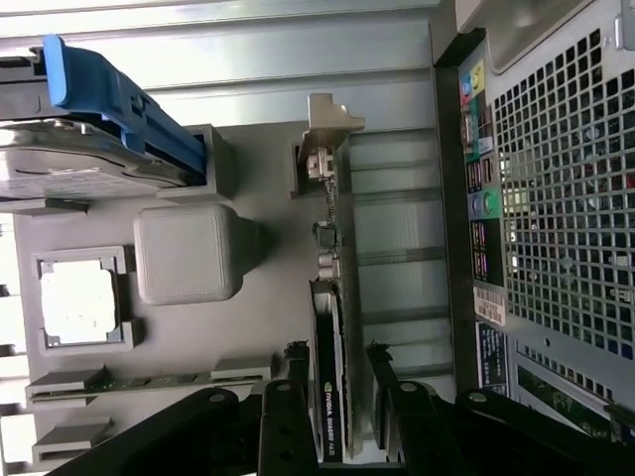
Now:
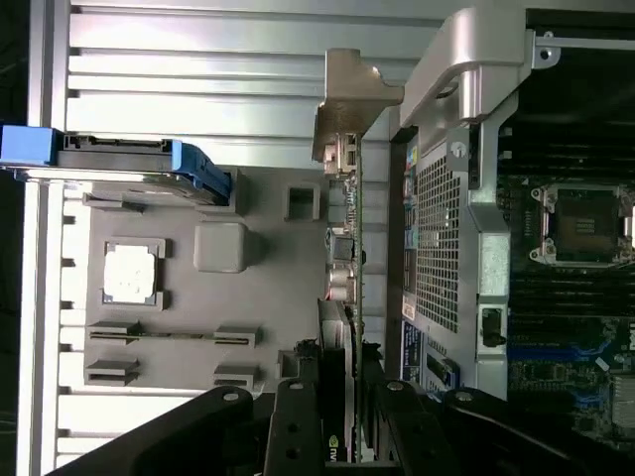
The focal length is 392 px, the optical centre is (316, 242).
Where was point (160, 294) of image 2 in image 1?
[127, 324]
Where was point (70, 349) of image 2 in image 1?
[17, 410]
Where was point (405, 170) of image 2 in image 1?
[461, 105]
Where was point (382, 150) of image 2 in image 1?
[420, 82]
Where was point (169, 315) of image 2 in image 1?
[145, 353]
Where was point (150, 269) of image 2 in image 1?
[107, 291]
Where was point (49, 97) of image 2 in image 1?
out of view
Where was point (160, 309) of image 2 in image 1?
[130, 347]
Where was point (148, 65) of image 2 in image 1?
out of view
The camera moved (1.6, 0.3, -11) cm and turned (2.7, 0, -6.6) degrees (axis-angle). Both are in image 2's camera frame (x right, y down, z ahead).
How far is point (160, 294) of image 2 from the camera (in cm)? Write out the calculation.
Same point in image 1: (127, 324)
Lens distortion: small
Without the rotation = (127, 324) rotated by (-2.7, 0, 6.6) degrees = (116, 321)
Disparity in x = 116 − 160 = -44 px
Pixels from centre = 116 − 316 = -200 px
Depth = (focal length × move right − pixels from centre × move ahead) ÷ disparity = (392 × 1.6 − (-200) × (-11)) ÷ (-44) = (627.2 − 2200) ÷ (-44) = -1572.8 ÷ (-44) = 35.7 cm
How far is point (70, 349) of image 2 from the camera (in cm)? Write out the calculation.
Same point in image 1: (17, 410)
Lens distortion: small
Without the rotation = (17, 410) rotated by (-2.7, 0, 6.6) degrees = (-8, 396)
Disparity in x = -8 − 70 = -78 px
Pixels from centre = -8 − 316 = -324 px
Depth = (focal length × move right − pixels from centre × move ahead) ÷ disparity = (392 × 1.6 − (-324) × (-11)) ÷ (-78) = (627.2 − 3564) ÷ (-78) = -2936.8 ÷ (-78) = 37.7 cm
